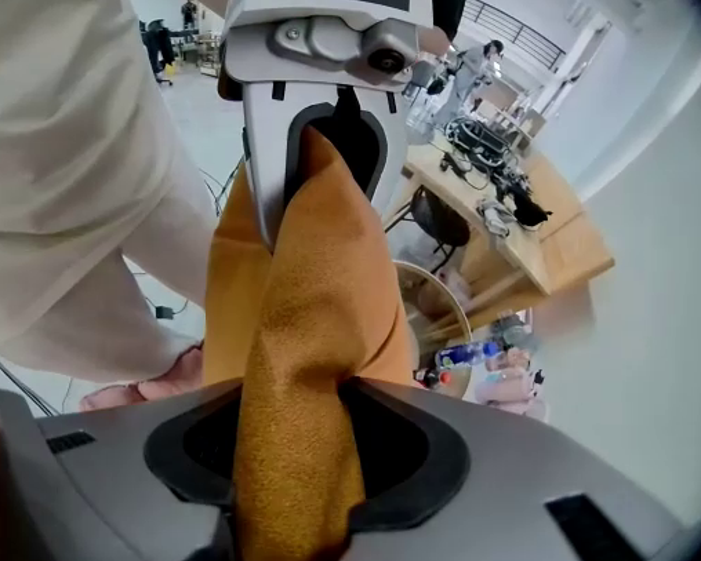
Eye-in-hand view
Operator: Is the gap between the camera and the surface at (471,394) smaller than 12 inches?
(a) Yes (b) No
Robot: (b)
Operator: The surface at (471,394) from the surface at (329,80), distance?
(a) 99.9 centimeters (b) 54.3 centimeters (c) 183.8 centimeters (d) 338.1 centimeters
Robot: (a)
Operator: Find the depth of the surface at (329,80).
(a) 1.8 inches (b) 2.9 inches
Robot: (b)
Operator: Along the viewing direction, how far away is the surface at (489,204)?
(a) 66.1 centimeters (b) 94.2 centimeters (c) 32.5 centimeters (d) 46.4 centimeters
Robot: (a)
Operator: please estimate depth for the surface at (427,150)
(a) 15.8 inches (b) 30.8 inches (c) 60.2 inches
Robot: (b)
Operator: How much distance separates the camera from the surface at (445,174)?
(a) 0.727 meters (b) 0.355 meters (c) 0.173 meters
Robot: (a)
